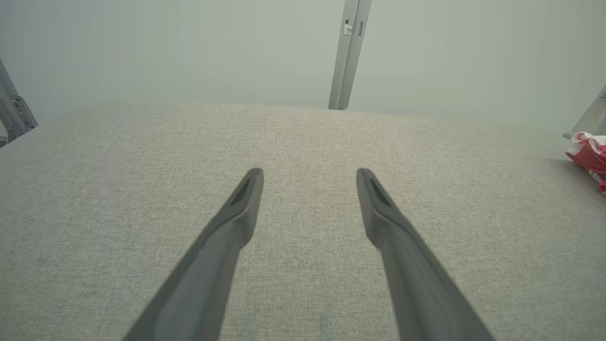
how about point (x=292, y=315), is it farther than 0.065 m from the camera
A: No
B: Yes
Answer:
B
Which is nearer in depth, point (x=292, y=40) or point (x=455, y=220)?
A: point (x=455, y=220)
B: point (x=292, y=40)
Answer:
A
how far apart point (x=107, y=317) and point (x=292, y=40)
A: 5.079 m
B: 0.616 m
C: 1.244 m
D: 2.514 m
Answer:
B
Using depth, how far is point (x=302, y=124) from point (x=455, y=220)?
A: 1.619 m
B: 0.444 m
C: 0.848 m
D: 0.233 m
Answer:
D
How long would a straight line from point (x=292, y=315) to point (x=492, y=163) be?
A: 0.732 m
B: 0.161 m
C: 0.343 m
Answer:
C
